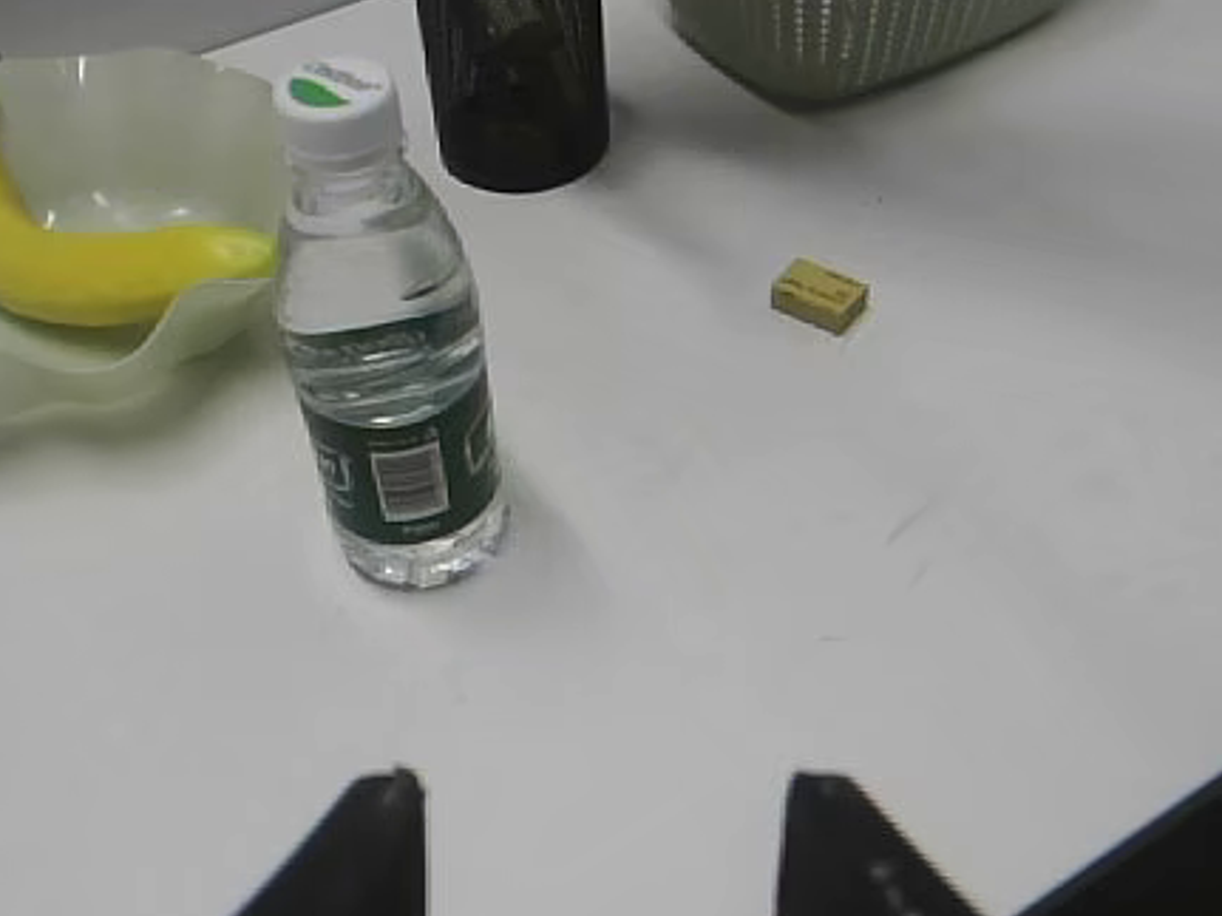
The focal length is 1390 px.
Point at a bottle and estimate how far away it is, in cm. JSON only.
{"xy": [378, 321], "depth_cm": 37.0}
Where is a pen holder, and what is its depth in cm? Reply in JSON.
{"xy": [517, 69], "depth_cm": 56.3}
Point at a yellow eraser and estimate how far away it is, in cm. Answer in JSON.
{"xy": [812, 293], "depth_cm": 52.6}
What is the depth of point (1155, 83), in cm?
62.4
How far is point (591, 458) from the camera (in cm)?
48.9
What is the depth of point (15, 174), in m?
0.589
